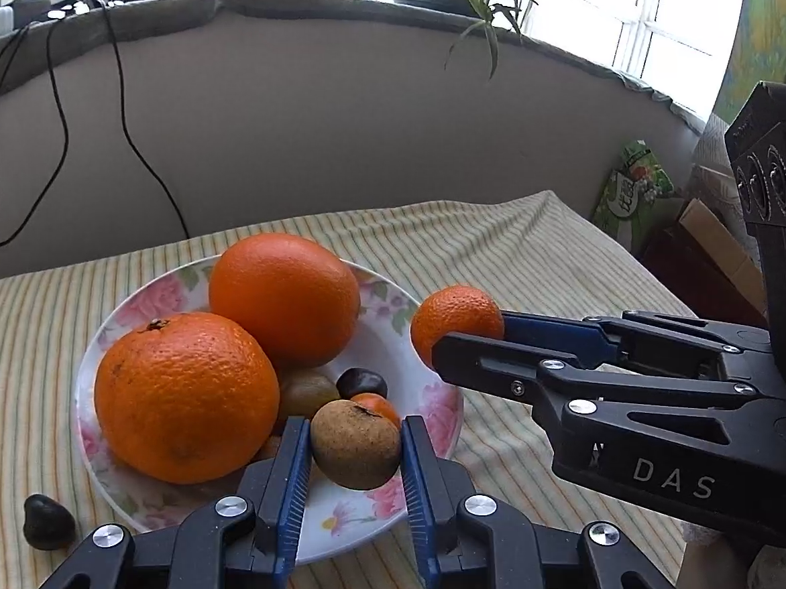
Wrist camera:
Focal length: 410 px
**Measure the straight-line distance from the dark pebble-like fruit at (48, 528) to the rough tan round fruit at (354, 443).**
136mm

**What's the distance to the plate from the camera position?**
136mm

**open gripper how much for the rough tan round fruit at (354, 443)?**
26mm

